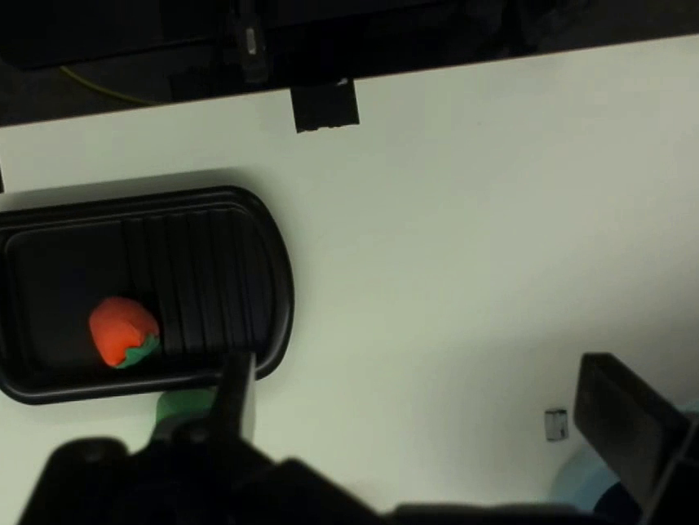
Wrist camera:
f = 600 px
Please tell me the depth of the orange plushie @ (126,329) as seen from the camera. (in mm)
449 mm
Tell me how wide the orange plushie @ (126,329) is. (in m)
0.046 m
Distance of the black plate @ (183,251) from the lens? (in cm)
47.7 cm
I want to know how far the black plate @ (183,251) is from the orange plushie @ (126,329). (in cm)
7.7 cm
